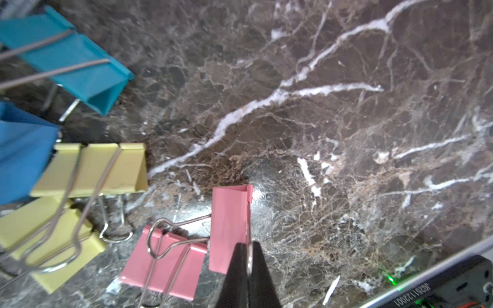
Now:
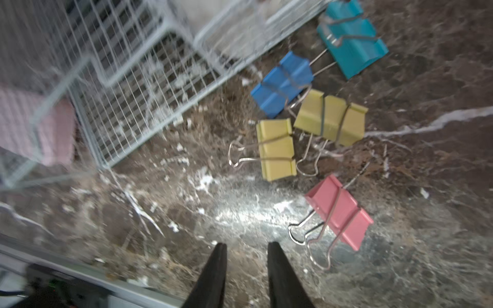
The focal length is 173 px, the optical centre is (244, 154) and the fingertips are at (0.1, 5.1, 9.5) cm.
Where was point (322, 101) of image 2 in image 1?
[79, 157]
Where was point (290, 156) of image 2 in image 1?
[89, 230]
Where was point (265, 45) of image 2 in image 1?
out of view
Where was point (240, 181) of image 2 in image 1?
[41, 290]
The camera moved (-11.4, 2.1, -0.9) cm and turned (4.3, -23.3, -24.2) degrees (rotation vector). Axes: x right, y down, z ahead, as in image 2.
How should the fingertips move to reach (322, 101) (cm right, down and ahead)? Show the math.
Same point in image 1: (79, 157)
Lens distortion: small
Without the rotation = (79, 157) rotated by (-4.3, 23.3, 24.2) degrees = (186, 128)
Disparity in x = 186 − 322 = -136 px
Pixels from centre = 186 − 244 = -58 px
Depth = (focal length × move right − pixels from centre × move ahead) / disparity = (173 × (-11.4) − (-58) × (-0.9)) / (-136) = (-1972.2 − 52.2) / (-136) = -2024.4 / (-136) = 14.9 cm
Right of the camera ≈ 6.7 cm
Down from the camera ≈ -4.3 cm
From the fingertips = (right, down, depth) − fingertips = (6.7, -4.3, 14.9) − (0.1, 5.1, 9.5) = (6.6, -9.4, 5.4) cm
Between the fingers? no
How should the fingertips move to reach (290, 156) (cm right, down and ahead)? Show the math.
Same point in image 1: (89, 230)
Lens distortion: small
Without the rotation = (89, 230) rotated by (-4.3, 23.3, 24.2) degrees = (168, 182)
Disparity in x = 168 − 290 = -122 px
Pixels from centre = 168 − 244 = -76 px
Depth = (focal length × move right − pixels from centre × move ahead) / disparity = (173 × (-11.4) − (-76) × (-0.9)) / (-122) = (-1972.2 − 68.4) / (-122) = -2040.6 / (-122) = 16.7 cm
Right of the camera = (x − centre x) × depth / focal length = (290 − 244) × 16.7 / 173 = 4.4 cm
Down from the camera = (y − centre y) × depth / focal length = (156 − 154) × 16.7 / 173 = 0.2 cm
From the fingertips = (right, down, depth) − fingertips = (4.4, 0.2, 16.7) − (0.1, 5.1, 9.5) = (4.3, -4.9, 7.2) cm
Between the fingers? no
